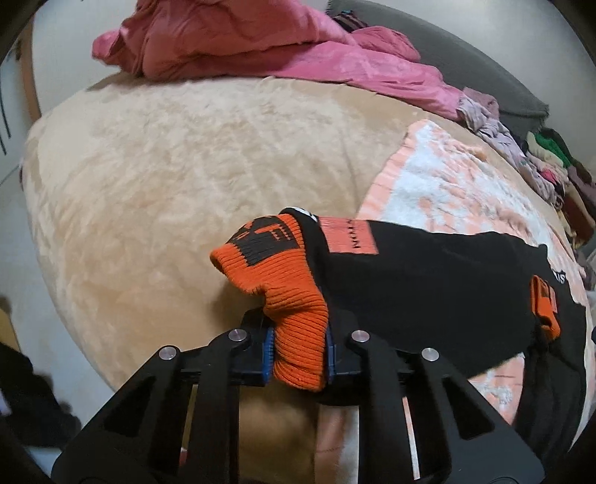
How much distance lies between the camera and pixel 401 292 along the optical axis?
138 millimetres

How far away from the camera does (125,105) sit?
271mm

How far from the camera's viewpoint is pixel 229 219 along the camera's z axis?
0.163m

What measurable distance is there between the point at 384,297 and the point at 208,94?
0.407 m

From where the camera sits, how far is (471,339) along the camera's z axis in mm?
121

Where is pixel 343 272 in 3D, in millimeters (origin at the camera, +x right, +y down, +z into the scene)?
(27, 21, 135)

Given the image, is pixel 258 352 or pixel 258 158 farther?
pixel 258 158

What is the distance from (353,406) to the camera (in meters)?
0.103

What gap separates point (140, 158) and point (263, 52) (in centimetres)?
45.4

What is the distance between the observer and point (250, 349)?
2.93 inches

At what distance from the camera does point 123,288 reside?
0.115 metres

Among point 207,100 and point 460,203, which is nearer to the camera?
point 460,203

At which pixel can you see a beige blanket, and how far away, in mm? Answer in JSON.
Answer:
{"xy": [149, 179], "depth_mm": 173}

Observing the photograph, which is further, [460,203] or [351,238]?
[460,203]

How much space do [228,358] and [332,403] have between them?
60 millimetres

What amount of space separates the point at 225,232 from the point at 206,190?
4.8 cm

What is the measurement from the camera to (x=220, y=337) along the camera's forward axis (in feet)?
0.246

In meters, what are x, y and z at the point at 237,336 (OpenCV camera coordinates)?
(-0.022, 0.036, 0.076)
